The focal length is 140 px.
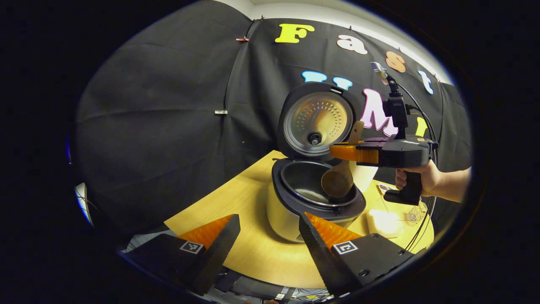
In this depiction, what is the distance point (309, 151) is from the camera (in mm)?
401

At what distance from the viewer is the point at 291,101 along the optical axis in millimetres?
300

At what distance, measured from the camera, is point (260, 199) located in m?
0.422

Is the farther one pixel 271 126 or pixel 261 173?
pixel 271 126

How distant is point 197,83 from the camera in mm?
572

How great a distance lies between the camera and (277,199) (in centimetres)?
25.0

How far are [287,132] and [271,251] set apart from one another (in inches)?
13.91

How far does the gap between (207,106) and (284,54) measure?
2.192 ft

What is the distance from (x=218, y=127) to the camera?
875mm

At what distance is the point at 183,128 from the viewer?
0.616 m

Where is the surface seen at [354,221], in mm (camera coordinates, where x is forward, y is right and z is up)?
(349, 299, -269)

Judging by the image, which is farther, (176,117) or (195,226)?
(176,117)

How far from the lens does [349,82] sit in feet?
2.064

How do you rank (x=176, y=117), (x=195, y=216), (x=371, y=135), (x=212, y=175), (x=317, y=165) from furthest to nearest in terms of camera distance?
(x=212, y=175)
(x=371, y=135)
(x=176, y=117)
(x=317, y=165)
(x=195, y=216)

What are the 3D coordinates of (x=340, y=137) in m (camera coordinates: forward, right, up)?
(0.378, 0.222, 0.063)

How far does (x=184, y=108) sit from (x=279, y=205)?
699 mm

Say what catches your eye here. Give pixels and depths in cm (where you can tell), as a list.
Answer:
- cooker (314, 202): 22.8 cm
- spoon (337, 180)
- counter (252, 253): 22.7 cm
- pot (308, 182): 41.2 cm

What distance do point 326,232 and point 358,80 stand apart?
0.961m
